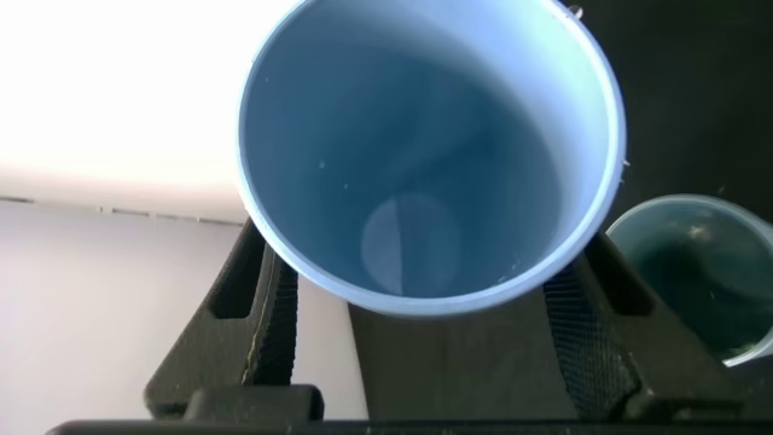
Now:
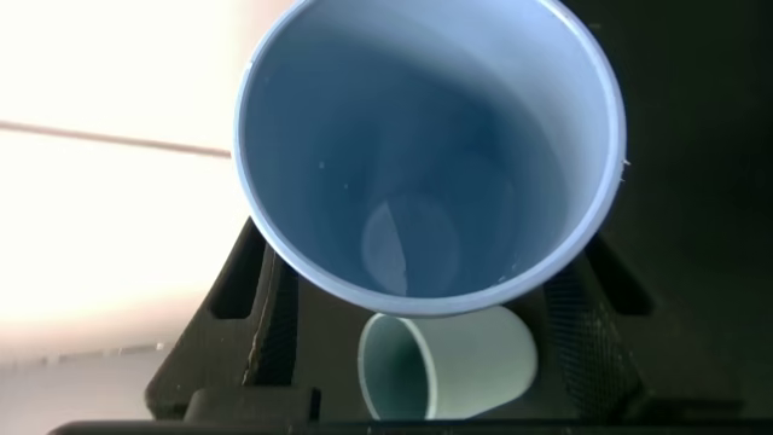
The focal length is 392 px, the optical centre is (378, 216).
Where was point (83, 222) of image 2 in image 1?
[197, 63]
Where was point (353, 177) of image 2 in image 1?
moved
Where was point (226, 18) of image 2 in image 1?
out of view
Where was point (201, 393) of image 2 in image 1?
on the gripper
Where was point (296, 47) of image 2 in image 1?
on the gripper
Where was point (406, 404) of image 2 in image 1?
hidden
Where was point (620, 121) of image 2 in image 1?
on the gripper
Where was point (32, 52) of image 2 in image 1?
out of view
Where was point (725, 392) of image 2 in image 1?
on the gripper
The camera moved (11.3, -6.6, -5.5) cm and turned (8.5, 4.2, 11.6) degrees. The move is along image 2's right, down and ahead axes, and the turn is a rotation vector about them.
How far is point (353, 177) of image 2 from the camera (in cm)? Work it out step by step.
Same point in image 1: it moved, so can't triangulate
Estimated depth: about 13.3 cm
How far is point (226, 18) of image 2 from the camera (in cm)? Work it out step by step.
Same point in image 1: out of view, so can't triangulate
Estimated depth: about 36.5 cm
